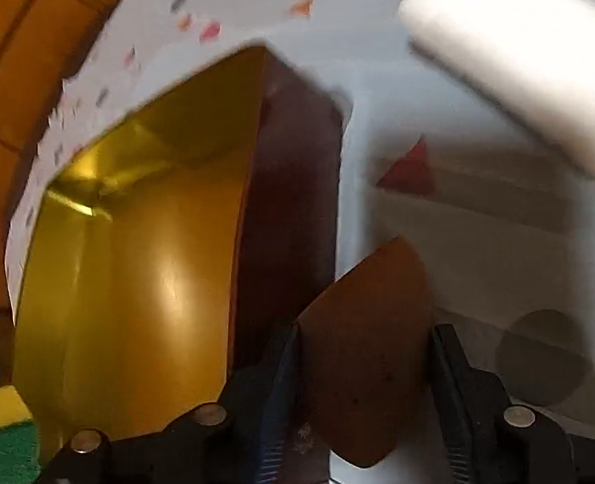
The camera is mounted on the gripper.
Question: Based on this photo, what's the distance between the spot @ (523, 54) and the spot at pixel (59, 118) in centimeters?
Answer: 65.8

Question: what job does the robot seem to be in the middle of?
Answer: It seems to be picking up or placing a brownish piece next to an open container.

Question: Quick one: the spot @ (523, 54) nearer the lens than the spot at pixel (446, 254)?
Answer: yes

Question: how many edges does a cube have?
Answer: A cube has 12 edges.

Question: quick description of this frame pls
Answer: A dark two-fingered gripper holds a brownish piece with pointed ends beside an open gold-lined container, with a pale patterned surface underneath and a white object in the top right corner.

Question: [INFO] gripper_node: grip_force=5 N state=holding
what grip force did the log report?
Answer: 5 N

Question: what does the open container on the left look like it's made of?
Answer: It looks like metal, going by the shiny inside.

Question: How far does the spot at pixel (166, 223) lie from the point of view of this shot in centimeters?
Answer: 25.6

